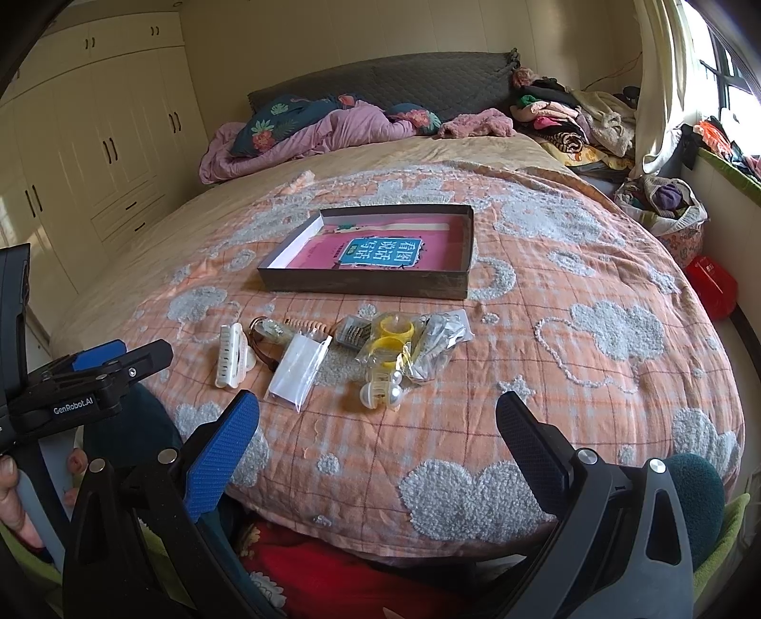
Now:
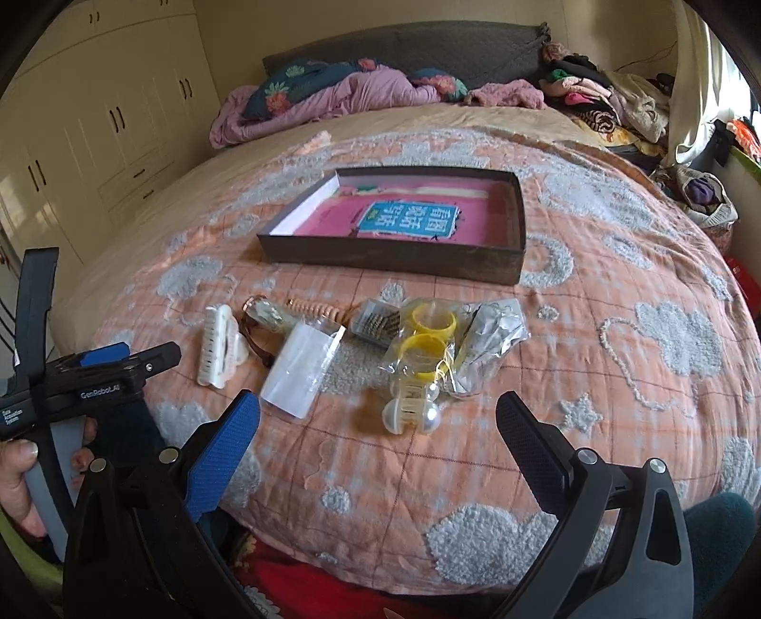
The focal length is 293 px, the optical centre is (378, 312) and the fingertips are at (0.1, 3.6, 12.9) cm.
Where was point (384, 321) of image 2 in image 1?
[360, 331]
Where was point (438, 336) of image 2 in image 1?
[399, 338]
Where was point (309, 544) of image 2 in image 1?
[308, 509]
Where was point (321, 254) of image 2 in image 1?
[310, 283]
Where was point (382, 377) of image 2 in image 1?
[360, 372]
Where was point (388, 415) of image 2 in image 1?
[364, 394]
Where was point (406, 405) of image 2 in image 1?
[376, 385]
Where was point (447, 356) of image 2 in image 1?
[405, 350]
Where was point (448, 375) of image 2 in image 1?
[406, 364]
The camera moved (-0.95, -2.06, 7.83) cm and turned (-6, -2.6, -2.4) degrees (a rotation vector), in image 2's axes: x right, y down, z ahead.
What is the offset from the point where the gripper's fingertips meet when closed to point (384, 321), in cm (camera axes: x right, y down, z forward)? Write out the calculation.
Same point in image 1: (360, 331)
Lens distortion: small
Without the rotation = (360, 331) rotated by (6, 2.6, 2.4) degrees = (373, 300)
Shift in y = 300 - 321 = -21 px
Pixels from centre = 300 - 312 = -12 px
Depth = (focal length * move down - pixels from centre * move ahead) / shift = (293 * (-2.06) - (-12) * 7.83) / (-21) = (-603.58 - (-93.96)) / (-21) = -509.62 / (-21) = 24.3 cm
Right of the camera = (x - centre x) * depth / focal length = (384 - 378) * 24.3 / 293 = 0.5 cm
Down from the camera = (y - centre y) * depth / focal length = (321 - 312) * 24.3 / 293 = 0.7 cm
Offset = (right, down, depth) - fingertips = (0.5, 0.7, 24.3) - (0.1, 3.6, 12.9) = (0.4, -2.9, 11.4) cm
Between the fingers? no
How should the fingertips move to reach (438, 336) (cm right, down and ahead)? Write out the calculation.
Same point in image 1: (399, 338)
Lens distortion: small
Without the rotation = (399, 338) rotated by (6, 2.6, 2.4) degrees = (412, 308)
Shift in y = 308 - 336 = -28 px
Pixels from centre = 308 - 312 = -4 px
Depth = (focal length * move down - pixels from centre * move ahead) / shift = (293 * (-2.06) - (-4) * 7.83) / (-28) = (-603.58 - (-31.32)) / (-28) = -572.26 / (-28) = 20.4 cm
Right of the camera = (x - centre x) * depth / focal length = (438 - 378) * 20.4 / 293 = 4.2 cm
Down from the camera = (y - centre y) * depth / focal length = (336 - 312) * 20.4 / 293 = 1.7 cm
Offset = (right, down, depth) - fingertips = (4.2, 1.7, 20.4) - (0.1, 3.6, 12.9) = (4.1, -1.9, 7.5) cm
Between the fingers? no
